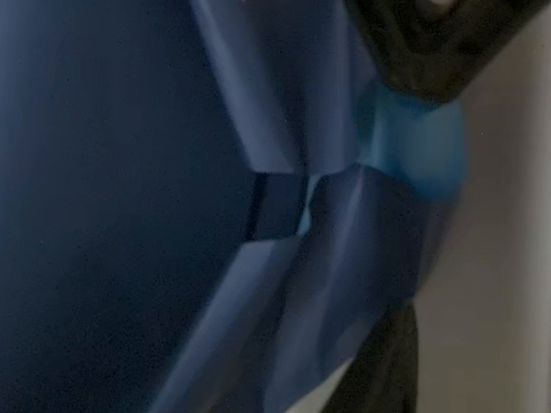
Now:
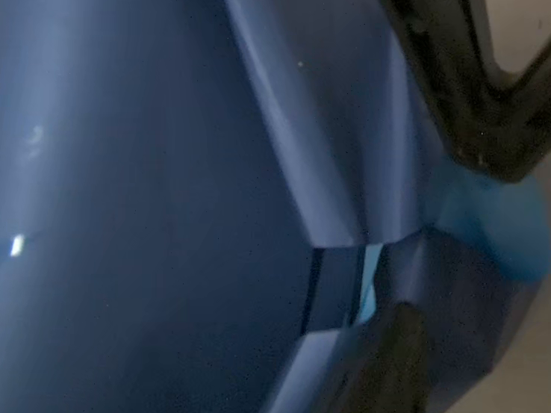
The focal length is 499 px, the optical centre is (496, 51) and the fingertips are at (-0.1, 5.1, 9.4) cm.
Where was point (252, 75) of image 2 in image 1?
[195, 6]
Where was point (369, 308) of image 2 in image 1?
[304, 225]
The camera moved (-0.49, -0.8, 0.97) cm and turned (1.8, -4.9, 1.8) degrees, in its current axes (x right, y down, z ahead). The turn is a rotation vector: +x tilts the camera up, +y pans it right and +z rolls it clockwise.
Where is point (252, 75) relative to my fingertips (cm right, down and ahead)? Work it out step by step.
Same point in image 1: (195, 6)
Lens distortion: small, but non-square pixels can throw off triangulation
Depth: about 8.8 cm
Right of the camera = (x - centre x) * depth / focal length = (252 - 496) * 8.8 / 499 = -4.3 cm
Down from the camera = (y - centre y) * depth / focal length = (75 - 51) * 8.8 / 499 = 0.4 cm
Offset = (right, down, depth) - fingertips = (-4.3, 0.4, 8.8) - (-0.1, 5.1, 9.4) = (-4.2, -4.7, -0.6) cm
Would the fingertips close on that exact spot? no
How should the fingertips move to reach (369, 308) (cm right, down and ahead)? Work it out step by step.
Same point in image 1: (304, 225)
Lens distortion: small
Corrected for the turn = (304, 225) rotated by (-1.8, 4.9, -1.8) degrees = (355, 243)
Parallax in y = 243 - 308 = -65 px
Pixels from centre = 243 - 51 = 192 px
Depth = (focal length * move down - pixels from centre * move ahead) / parallax = (499 * (-0.8) - 192 * 0.97) / (-65) = (-399.2 - 186.24) / (-65) = -585.44 / (-65) = 9.0 cm
Right of the camera: about -2.3 cm
Down from the camera: about 4.3 cm
Offset = (right, down, depth) - fingertips = (-2.3, 4.3, 9.0) - (-0.1, 5.1, 9.4) = (-2.2, -0.8, -0.4) cm
Would the fingertips close on that exact spot? maybe
